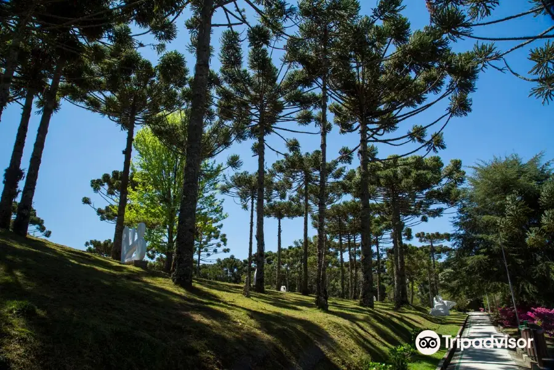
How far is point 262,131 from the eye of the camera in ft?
63.7

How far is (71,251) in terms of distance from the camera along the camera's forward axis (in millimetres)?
11055

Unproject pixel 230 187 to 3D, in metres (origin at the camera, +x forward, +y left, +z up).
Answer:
(27.83, 4.09, -0.19)

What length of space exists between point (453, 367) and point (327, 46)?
531 inches

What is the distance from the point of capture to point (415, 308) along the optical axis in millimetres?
30141

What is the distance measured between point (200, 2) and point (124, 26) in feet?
13.2

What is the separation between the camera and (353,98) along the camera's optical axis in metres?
18.9

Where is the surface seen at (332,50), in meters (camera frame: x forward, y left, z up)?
(15.40, -2.71, 6.51)

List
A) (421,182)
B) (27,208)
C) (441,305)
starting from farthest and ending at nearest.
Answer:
(441,305) → (421,182) → (27,208)

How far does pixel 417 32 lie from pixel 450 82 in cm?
316

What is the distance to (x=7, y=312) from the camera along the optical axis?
3670 millimetres

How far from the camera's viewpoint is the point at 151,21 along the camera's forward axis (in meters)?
10.9

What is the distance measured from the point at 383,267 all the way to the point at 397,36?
5912cm

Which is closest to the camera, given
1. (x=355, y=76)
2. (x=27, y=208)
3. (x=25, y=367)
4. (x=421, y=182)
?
(x=25, y=367)

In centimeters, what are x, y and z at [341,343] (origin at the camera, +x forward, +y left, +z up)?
(810, -165, -404)

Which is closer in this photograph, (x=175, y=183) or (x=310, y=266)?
(x=175, y=183)

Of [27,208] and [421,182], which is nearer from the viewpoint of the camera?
[27,208]

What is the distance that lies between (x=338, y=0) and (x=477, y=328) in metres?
23.2

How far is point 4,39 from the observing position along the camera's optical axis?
10211 mm

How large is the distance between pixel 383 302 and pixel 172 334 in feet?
107

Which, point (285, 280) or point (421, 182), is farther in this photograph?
point (285, 280)

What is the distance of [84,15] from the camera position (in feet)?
35.2

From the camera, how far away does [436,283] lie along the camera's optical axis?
2682 inches
